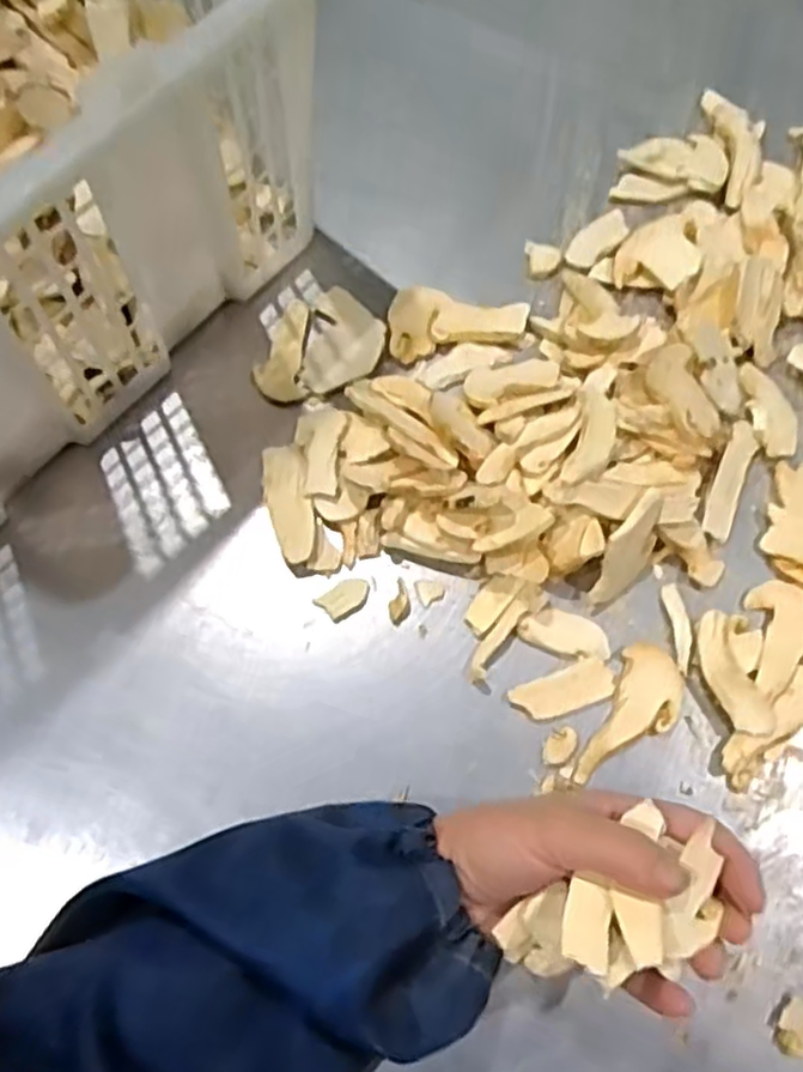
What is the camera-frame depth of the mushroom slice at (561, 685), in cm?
40.2
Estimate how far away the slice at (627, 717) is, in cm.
40.1
